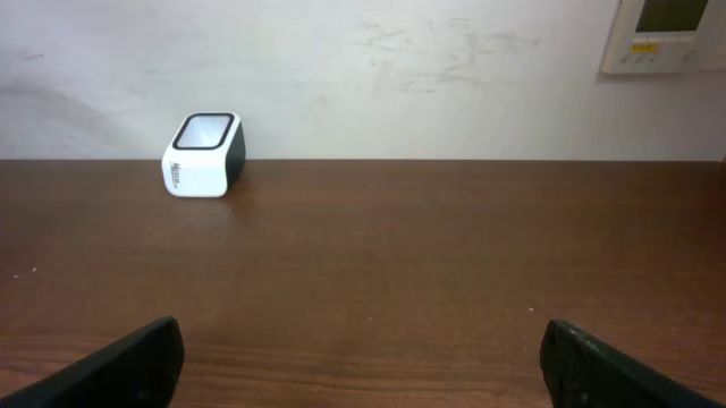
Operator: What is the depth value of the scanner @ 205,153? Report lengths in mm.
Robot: I'd say 499 mm.
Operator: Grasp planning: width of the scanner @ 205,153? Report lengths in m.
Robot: About 0.119 m, judging by the image.
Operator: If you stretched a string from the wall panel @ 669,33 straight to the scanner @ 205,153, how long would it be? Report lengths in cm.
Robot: Around 65.8 cm, point to point.
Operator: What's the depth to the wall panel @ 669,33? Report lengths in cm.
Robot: Roughly 50.3 cm from the viewpoint.
